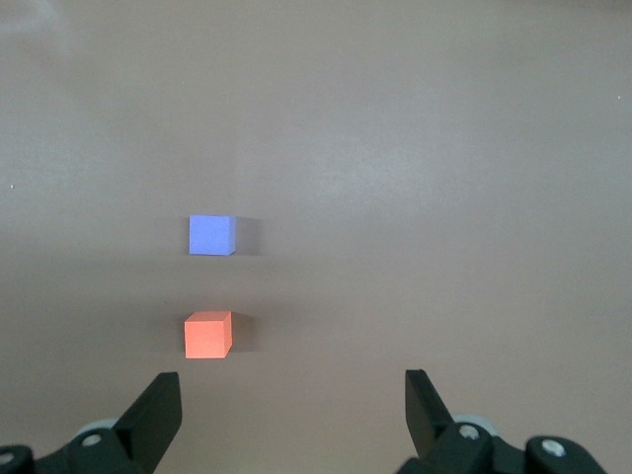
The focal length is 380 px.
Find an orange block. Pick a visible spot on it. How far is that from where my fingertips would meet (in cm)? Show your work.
Where the fingertips would meet: pixel (293, 377), depth ≈ 16.4 cm
Orange block: pixel (207, 328), depth ≈ 60.2 cm
Forward = object depth − fingertip depth = 60.2 − 16.4 = 43.8 cm
Right of the fingertips ≈ -16.4 cm
Down from the fingertips ≈ 8.2 cm
Straight-line distance = √(forward² + right² + down²) = √(43.8² + (-16.4)² + 8.2²) = 47.5 cm
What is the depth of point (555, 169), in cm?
64.6
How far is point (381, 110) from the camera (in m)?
0.633
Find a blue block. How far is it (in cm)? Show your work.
Location: (211, 232)
Edges: (212, 215), (212, 255)
Apparent size = 255 − 215 = 40 px
True size ≈ 6.0 cm
Depth = focal length × true size / apparent size = 380 × 6.0 / 40 = 57.0 cm
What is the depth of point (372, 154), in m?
0.639
